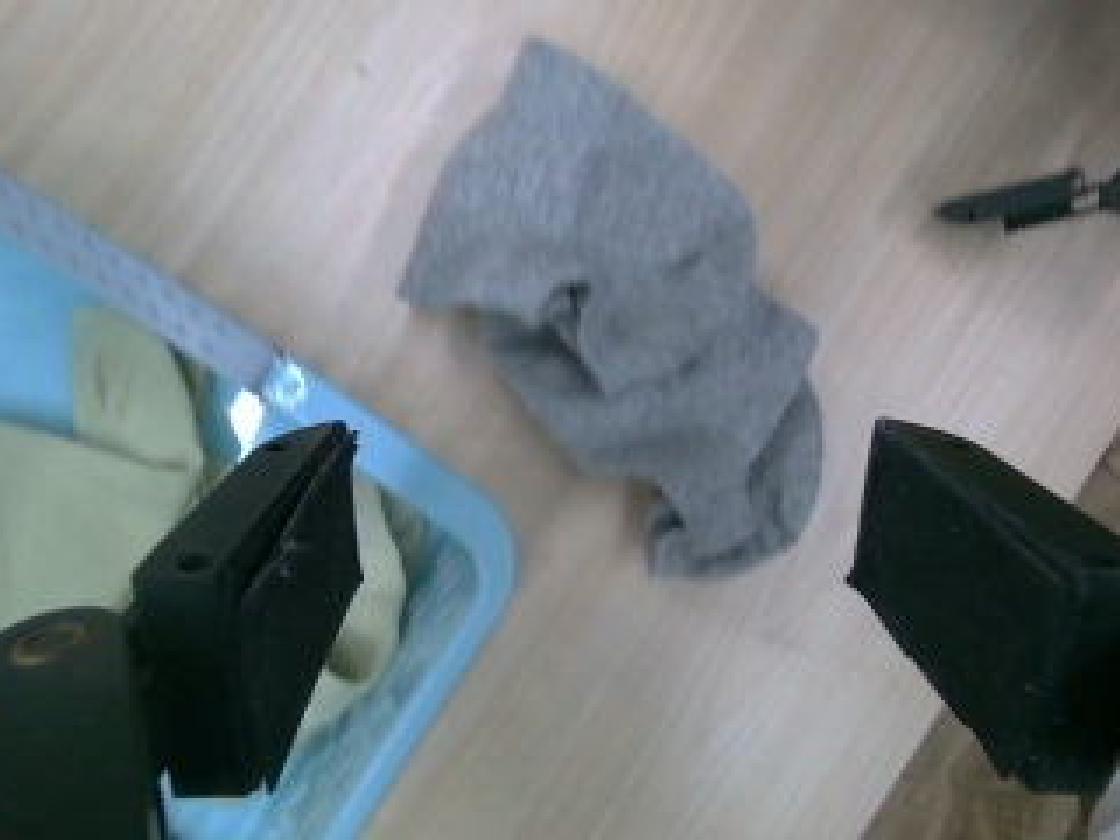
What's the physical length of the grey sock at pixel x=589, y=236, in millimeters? 154 mm
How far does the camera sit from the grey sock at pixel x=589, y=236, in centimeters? 23.6 cm
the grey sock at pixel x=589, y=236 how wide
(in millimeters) 93 mm
